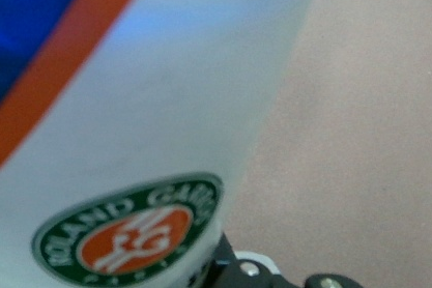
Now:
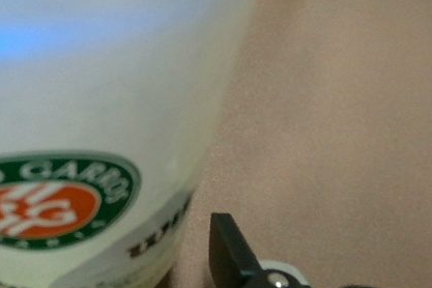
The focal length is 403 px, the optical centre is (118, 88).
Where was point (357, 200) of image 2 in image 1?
[344, 252]
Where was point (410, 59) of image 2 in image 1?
[400, 104]
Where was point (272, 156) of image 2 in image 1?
[260, 204]
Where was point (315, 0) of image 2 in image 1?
[307, 40]
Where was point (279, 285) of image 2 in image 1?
on the gripper
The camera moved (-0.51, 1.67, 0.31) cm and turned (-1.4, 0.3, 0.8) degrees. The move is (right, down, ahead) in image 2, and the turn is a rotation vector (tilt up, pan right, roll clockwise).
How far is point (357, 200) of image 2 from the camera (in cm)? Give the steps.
In image 1: (344, 252)
Lens distortion: small
Without the rotation = (344, 252) rotated by (1.4, -0.3, -0.8) degrees = (341, 237)
Parallax in y = 237 - 200 = 37 px
Pixels from centre = 237 - 88 = 149 px
Depth = (focal length × move down - pixels from centre × move ahead) / parallax = (403 × 1.67 - 149 × 0.31) / 37 = (673.01 - 46.19) / 37 = 626.82 / 37 = 16.9 cm
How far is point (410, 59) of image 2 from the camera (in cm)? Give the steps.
In image 1: (400, 104)
Lens distortion: too large to triangulate
Estimated depth ≈ 21.8 cm
